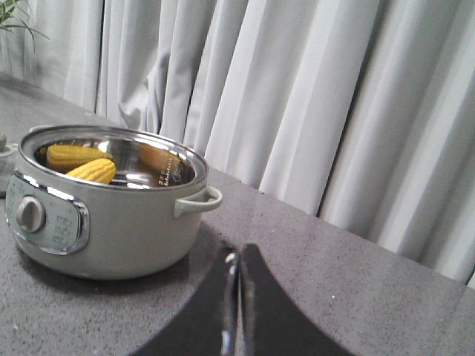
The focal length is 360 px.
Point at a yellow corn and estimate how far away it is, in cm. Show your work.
Position in the image: (92, 170)
Edge pixels: (70, 170), (116, 170)
Span in the image = 116 - 70 = 46 px
Real span: about 7.1 cm
Distance from the camera = focal length * real span / span in the image = 360 * 7.1 / 46 = 55.6 cm
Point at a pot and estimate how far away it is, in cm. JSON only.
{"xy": [127, 222], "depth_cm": 40.4}
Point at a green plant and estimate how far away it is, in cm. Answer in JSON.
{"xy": [11, 14], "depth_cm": 130.4}
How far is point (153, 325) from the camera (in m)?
0.400
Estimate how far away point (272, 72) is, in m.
0.819
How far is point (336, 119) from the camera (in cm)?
74.1
